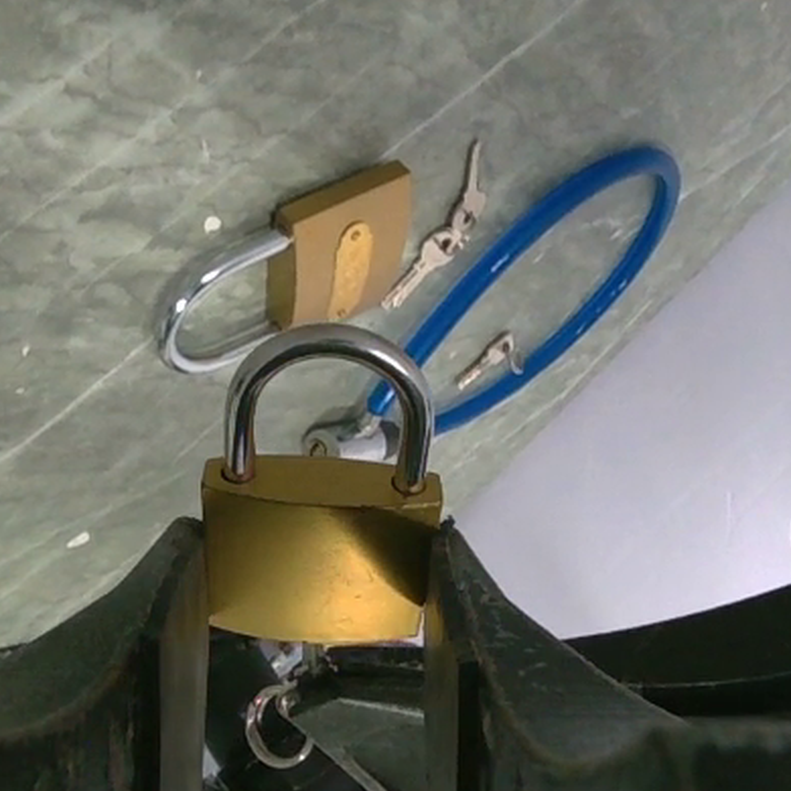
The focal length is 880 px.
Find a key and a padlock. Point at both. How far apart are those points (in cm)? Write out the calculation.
Key: at (441, 244), depth ≈ 37.6 cm
Padlock: at (321, 522), depth ≈ 13.1 cm
Difference in the image plane ≈ 10.3 cm
Depth difference = 37.6 - 13.1 = 24.5 cm
Total distance = √(difference in the image plane² + depth difference²) = √(10.3² + 24.5²) = 26.6 cm
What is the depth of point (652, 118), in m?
0.42
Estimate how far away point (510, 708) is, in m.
0.07
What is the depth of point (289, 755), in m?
0.52
